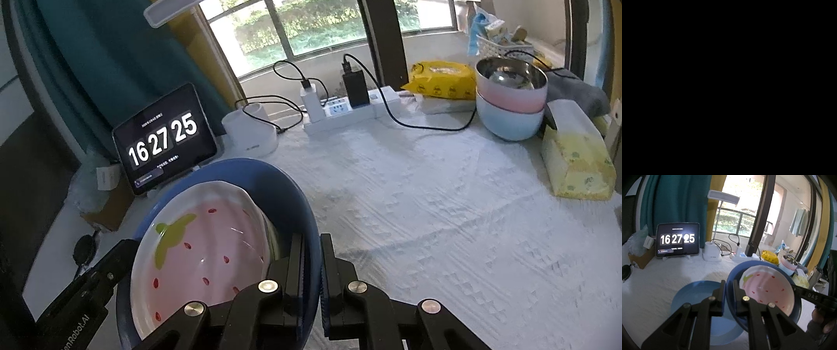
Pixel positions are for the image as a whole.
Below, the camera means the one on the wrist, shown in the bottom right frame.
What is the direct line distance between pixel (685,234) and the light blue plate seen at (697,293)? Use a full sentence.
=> Going straight from pixel (685,234) to the light blue plate seen at (697,293) covers 12 in.
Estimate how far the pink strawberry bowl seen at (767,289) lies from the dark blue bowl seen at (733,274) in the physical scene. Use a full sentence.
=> From the dark blue bowl seen at (733,274) to the pink strawberry bowl seen at (767,289) it is 3 in.
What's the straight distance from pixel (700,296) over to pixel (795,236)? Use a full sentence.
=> As the crow flies, pixel (700,296) to pixel (795,236) is 78 in.
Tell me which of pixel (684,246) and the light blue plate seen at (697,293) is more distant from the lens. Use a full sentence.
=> Between the light blue plate seen at (697,293) and pixel (684,246), the one that lies farther from the camera is pixel (684,246).
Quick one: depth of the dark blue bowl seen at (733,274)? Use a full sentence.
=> Along the camera's viewing axis, the dark blue bowl seen at (733,274) is 6 in out.
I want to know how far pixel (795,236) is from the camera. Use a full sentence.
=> The picture puts pixel (795,236) at a depth of 50 in.
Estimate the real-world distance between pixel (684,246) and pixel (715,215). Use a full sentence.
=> The distance from pixel (684,246) to pixel (715,215) is 9 in.
